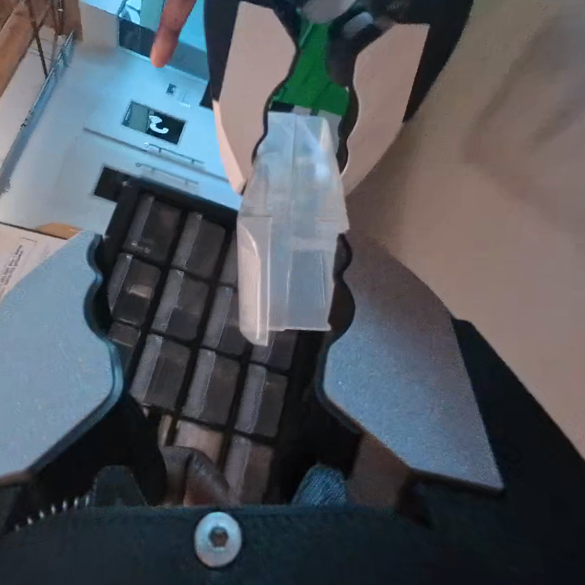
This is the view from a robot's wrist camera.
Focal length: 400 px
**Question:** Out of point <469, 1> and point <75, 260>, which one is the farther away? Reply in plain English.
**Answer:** I think point <469, 1>.

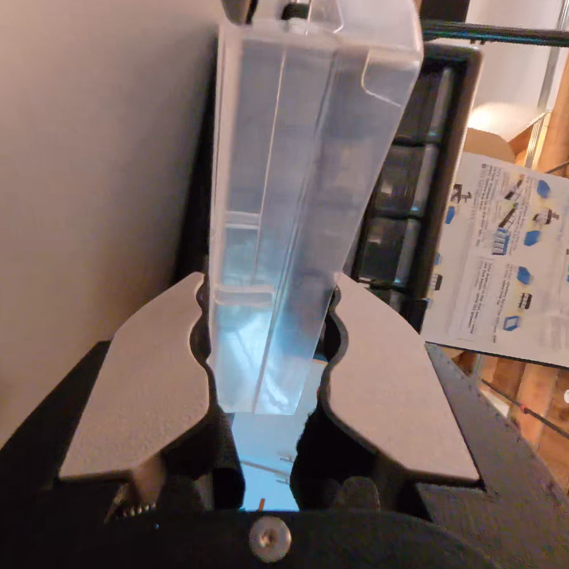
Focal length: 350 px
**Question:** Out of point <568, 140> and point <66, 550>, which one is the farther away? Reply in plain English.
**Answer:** I think point <568, 140>.

